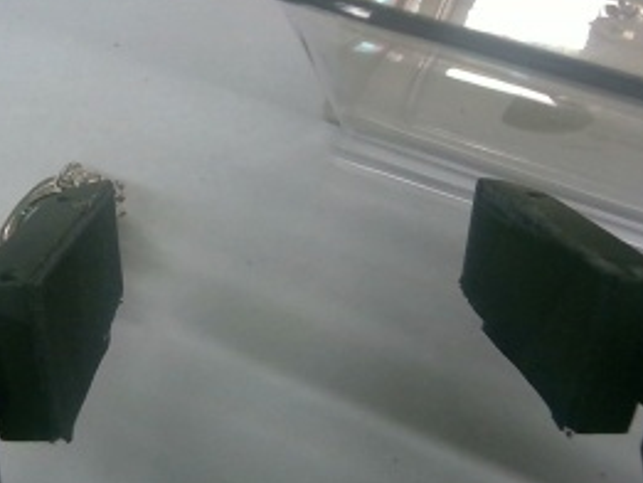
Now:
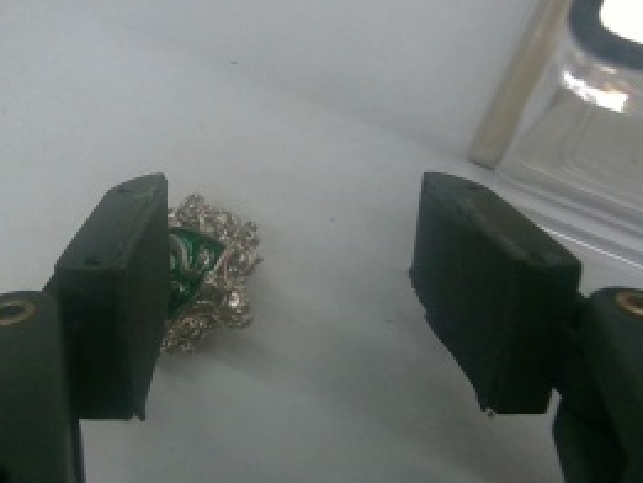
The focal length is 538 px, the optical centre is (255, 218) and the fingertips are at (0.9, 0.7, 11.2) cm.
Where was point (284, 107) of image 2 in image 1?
[161, 81]
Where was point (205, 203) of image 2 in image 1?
[81, 169]
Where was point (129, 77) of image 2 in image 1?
[18, 62]
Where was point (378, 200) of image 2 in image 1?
[244, 159]
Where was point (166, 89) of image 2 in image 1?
[53, 71]
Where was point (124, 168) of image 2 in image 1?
[12, 145]
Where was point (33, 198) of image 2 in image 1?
out of view
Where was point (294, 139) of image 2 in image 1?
[170, 109]
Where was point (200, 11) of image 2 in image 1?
out of view
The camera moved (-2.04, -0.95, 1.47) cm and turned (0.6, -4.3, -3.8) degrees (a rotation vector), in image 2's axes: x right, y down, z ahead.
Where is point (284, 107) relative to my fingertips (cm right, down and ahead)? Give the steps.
Match in image 1: (161, 81)
Lens distortion: small
Without the rotation = (161, 81) rotated by (-0.6, 4.3, 3.8) degrees = (211, 84)
Parallax in x = 211 - 284 = -73 px
Pixels from centre = 211 - 255 = -44 px
Depth = (focal length × move right - pixels from centre × move ahead) / parallax = (538 × (-2.04) - (-44) × 1.47) / (-73) = (-1097.52 - (-64.68)) / (-73) = -1032.84 / (-73) = 14.1 cm
Right of the camera = (x - centre x) × depth / focal length = (284 - 255) × 14.1 / 538 = 0.8 cm
Down from the camera = (y - centre y) × depth / focal length = (107 - 218) × 14.1 / 538 = -2.9 cm
Offset = (right, down, depth) - fingertips = (0.8, -2.9, 14.1) - (0.9, 0.7, 11.2) = (-0.1, -3.6, 2.9) cm
Would the fingertips close on that exact spot? no
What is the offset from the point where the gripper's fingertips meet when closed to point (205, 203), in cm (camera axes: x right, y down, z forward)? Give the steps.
Match in image 1: (81, 169)
Lens distortion: small
Without the rotation = (81, 169) rotated by (-0.6, 4.3, 3.8) degrees = (128, 166)
Parallax in x = 128 - 205 = -77 px
Pixels from centre = 128 - 255 = -127 px
Depth = (focal length × move right - pixels from centre × move ahead) / parallax = (538 × (-2.04) - (-127) × 1.47) / (-77) = (-1097.52 - (-186.69)) / (-77) = -910.83 / (-77) = 11.8 cm
Right of the camera = (x - centre x) × depth / focal length = (205 - 255) × 11.8 / 538 = -1.1 cm
Down from the camera = (y - centre y) × depth / focal length = (203 - 218) × 11.8 / 538 = -0.3 cm
Offset = (right, down, depth) - fingertips = (-1.1, -0.3, 11.8) - (0.9, 0.7, 11.2) = (-2.0, -1.0, 0.6) cm
Would the fingertips close on that exact spot? maybe
